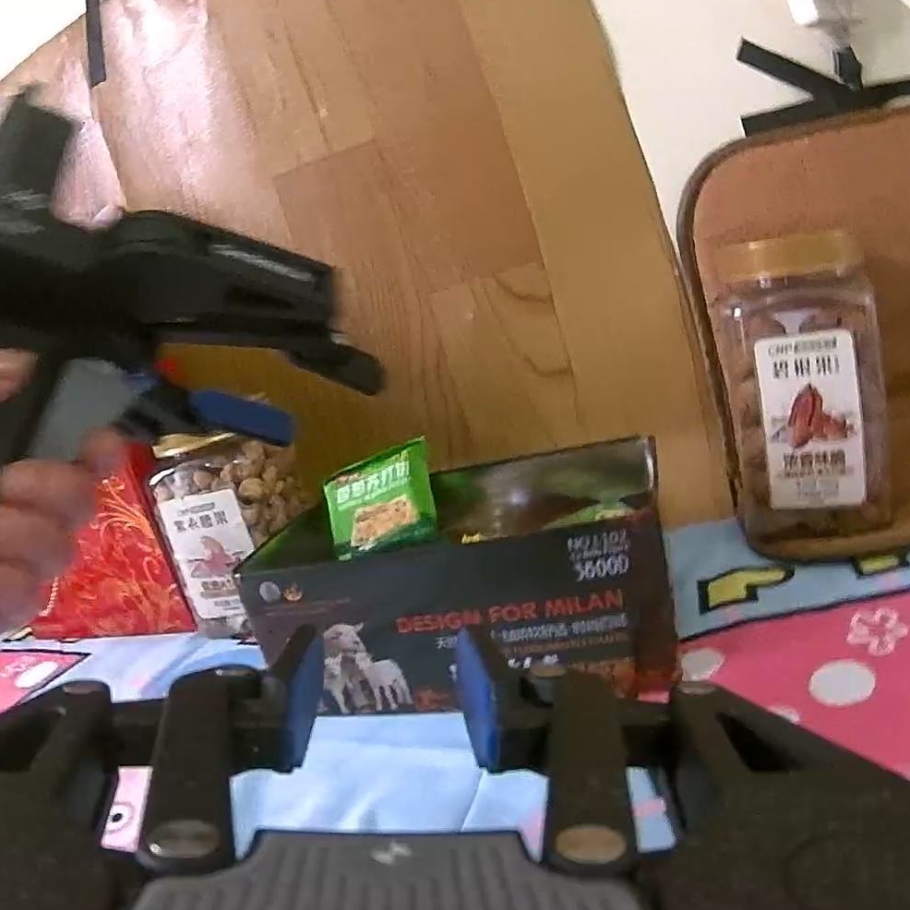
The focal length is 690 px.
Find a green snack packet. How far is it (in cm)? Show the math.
Pixel: (380, 504)
Edge pixels: (327, 511), (430, 486)
Apparent size = √((430 − 327)² + (511 − 486)²) = 106 px
True size ≈ 6.2 cm
Distance = focal length × true size ÷ apparent size = 690 × 6.2 ÷ 106 = 40.4 cm
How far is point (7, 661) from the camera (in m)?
0.518
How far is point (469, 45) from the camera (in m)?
0.404
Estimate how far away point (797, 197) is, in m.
0.358
